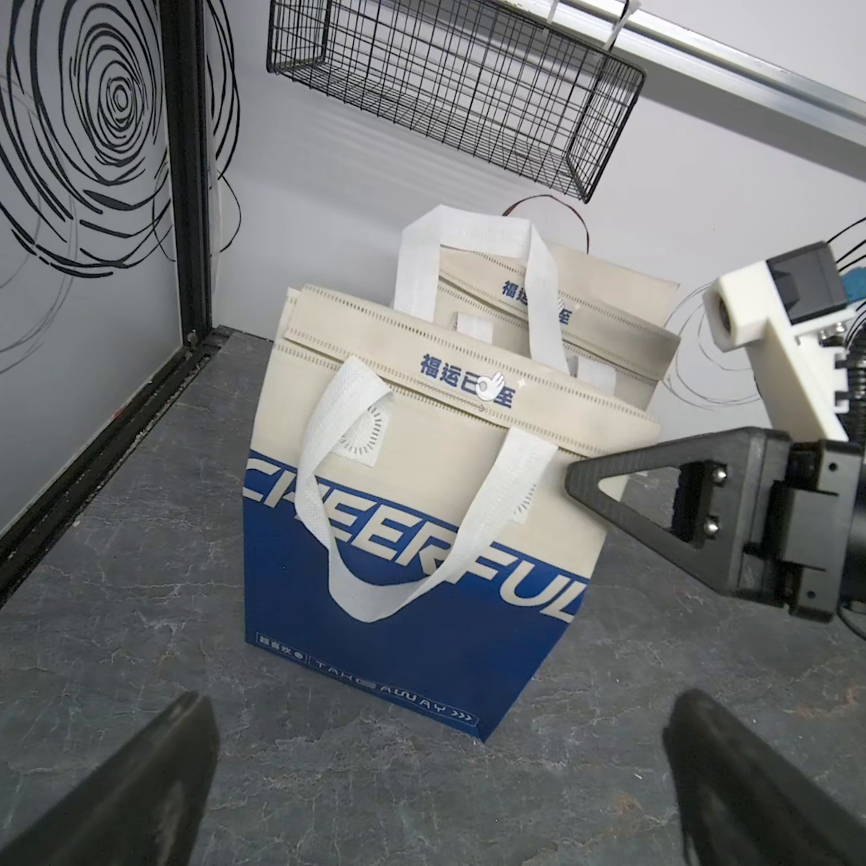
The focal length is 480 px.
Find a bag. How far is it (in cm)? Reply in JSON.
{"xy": [421, 563], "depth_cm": 26.6}
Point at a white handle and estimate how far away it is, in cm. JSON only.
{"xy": [358, 389], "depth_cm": 23.9}
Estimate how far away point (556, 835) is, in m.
0.337
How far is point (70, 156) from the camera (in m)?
0.397
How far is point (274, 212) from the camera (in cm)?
60.1
